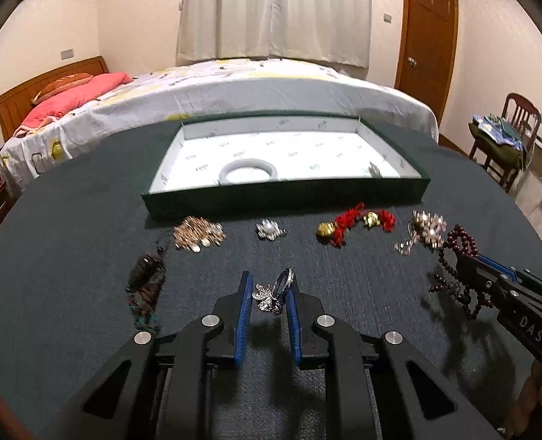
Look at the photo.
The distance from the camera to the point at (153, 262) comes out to 16 centimetres.
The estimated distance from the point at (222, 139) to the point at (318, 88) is 35 centimetres.
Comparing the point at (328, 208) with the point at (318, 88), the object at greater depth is the point at (318, 88).
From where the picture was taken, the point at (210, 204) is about 20 centimetres away.
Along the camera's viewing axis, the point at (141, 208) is 22 centimetres out.
